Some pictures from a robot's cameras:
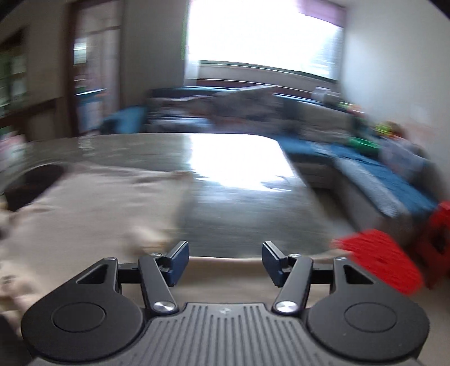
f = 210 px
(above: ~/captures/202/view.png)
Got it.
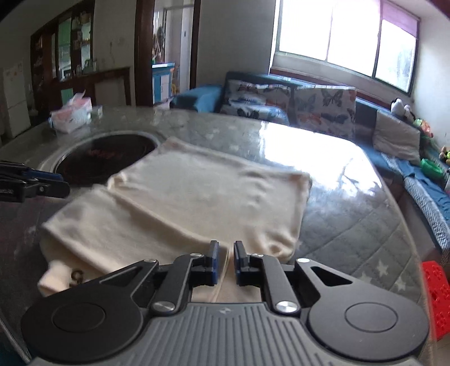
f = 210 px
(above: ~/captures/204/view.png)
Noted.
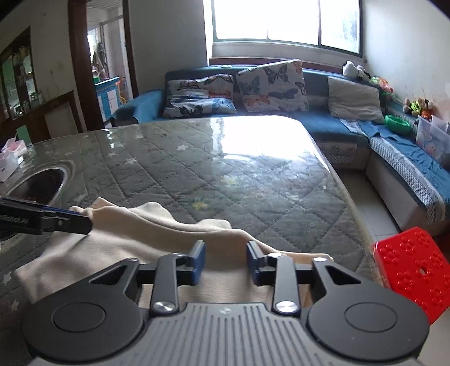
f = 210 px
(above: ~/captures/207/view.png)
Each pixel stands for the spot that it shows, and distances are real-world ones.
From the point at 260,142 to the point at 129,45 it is 84.7 in.
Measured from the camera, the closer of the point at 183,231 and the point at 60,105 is the point at 183,231.
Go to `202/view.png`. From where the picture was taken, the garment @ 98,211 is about 10.4 in away.
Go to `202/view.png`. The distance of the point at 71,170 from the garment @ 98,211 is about 8.5 in.
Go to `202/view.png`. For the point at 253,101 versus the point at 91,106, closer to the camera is the point at 253,101.
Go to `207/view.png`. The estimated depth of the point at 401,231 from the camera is 37.5 in.
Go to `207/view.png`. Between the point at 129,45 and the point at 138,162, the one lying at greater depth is the point at 129,45.
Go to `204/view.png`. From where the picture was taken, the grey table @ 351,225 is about 10.1 in away.
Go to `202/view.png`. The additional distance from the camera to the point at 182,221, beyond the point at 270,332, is 8.9 in.
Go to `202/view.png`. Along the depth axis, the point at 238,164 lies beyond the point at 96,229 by 7.9 in.
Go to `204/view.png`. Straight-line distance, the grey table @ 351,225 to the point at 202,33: 90.4 in.
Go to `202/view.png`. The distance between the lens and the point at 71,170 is 14.8 in.
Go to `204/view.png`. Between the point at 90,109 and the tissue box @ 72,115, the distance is 6.9 in.
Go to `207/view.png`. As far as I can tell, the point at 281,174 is 11.4 in from the camera.
